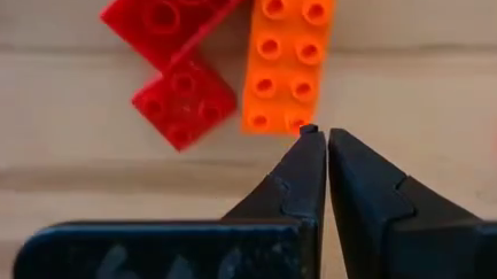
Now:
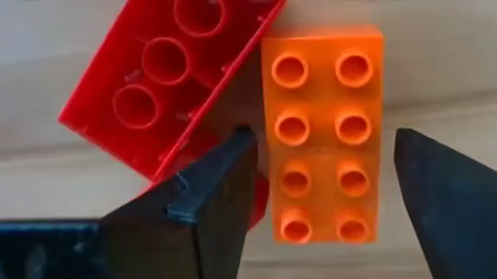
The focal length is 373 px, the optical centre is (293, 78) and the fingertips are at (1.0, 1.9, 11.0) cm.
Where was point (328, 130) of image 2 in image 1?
[293, 52]
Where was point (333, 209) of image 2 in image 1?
[286, 109]
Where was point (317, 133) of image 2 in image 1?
[285, 53]
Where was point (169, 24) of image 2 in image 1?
out of view
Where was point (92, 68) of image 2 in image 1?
out of view
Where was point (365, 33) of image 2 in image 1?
out of view
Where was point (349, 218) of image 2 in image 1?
[295, 116]
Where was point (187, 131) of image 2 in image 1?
[195, 39]
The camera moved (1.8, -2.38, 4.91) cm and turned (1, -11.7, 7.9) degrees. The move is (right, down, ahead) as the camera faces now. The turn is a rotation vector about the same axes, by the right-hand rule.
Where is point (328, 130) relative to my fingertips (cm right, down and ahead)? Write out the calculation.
Same point in image 1: (293, 52)
Lens distortion: small
Corrected for the turn = (293, 52) rotated by (-1, 11.7, -7.9) degrees = (367, 53)
Parallax in y = 53 − 130 = -77 px
Pixels from centre = 53 − 78 = -25 px
Depth = (focal length × move down − pixels from centre × move ahead) ÷ parallax = (373 × (-2.38) − (-25) × 4.91) ÷ (-77) = (-887.74 − (-122.75)) ÷ (-77) = -764.99 ÷ (-77) = 9.9 cm
Right of the camera = (x − centre x) × depth ÷ focal length = (328 − 293) × 9.9 ÷ 373 = 0.9 cm
Down from the camera = (y − centre y) × depth ÷ focal length = (130 − 78) × 9.9 ÷ 373 = 1.4 cm
Offset = (right, down, depth) − fingertips = (0.9, 1.4, 9.9) − (1.0, 1.9, 11.0) = (-0.1, -0.5, -1.1) cm
Is that point where the fingertips would close? yes
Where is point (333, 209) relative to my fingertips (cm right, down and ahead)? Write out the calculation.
Same point in image 1: (286, 109)
Lens distortion: small
Corrected for the turn = (286, 109) rotated by (-1, 11.7, -7.9) degrees = (368, 112)
Parallax in y = 112 − 209 = -97 px
Pixels from centre = 112 − 78 = 34 px
Depth = (focal length × move down − pixels from centre × move ahead) ÷ parallax = (373 × (-2.38) − 34 × 4.91) ÷ (-97) = (-887.74 − 166.94) ÷ (-97) = -1054.68 ÷ (-97) = 10.9 cm
Right of the camera = (x − centre x) × depth ÷ focal length = (333 − 293) × 10.9 ÷ 373 = 1.2 cm
Down from the camera = (y − centre y) × depth ÷ focal length = (209 − 78) × 10.9 ÷ 373 = 3.8 cm
Offset = (right, down, depth) − fingertips = (1.2, 3.8, 10.9) − (1.0, 1.9, 11.0) = (0.2, 1.9, -0.1) cm
Is that point where the fingertips would close? no
